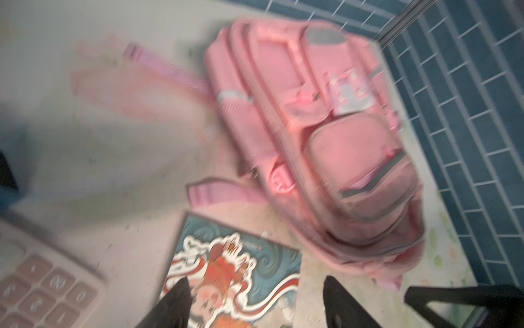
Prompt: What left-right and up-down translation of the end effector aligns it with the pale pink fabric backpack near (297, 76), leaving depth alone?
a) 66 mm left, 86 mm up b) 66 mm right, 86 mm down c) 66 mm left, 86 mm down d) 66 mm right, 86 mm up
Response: d

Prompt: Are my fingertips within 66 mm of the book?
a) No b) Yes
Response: a

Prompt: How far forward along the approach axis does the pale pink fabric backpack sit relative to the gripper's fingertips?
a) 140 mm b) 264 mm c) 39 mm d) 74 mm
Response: b

